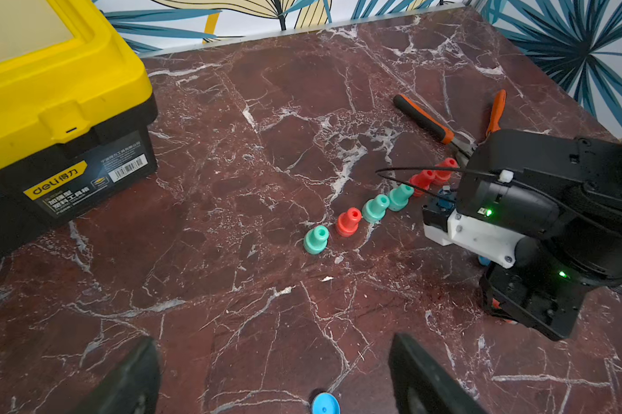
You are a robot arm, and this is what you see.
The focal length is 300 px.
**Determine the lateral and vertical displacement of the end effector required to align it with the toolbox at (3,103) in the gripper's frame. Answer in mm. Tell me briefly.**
Shift 190 millimeters left and 38 millimeters up.

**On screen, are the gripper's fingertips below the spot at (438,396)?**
No.

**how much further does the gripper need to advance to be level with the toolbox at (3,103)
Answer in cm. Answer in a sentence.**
Counting only the direction the gripper points, the toolbox at (3,103) is ahead of the jaw tips by 14.5 centimeters.

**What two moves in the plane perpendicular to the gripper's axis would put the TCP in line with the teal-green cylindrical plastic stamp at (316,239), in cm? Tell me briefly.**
Move 4.6 centimeters right and 12.2 centimeters down.

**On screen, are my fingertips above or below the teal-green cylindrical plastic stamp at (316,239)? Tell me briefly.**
The fingertips appear below the teal-green cylindrical plastic stamp at (316,239) in the picture.

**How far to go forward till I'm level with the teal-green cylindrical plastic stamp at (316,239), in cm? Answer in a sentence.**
To be level with the teal-green cylindrical plastic stamp at (316,239), the gripper must still advance 20.9 centimeters.

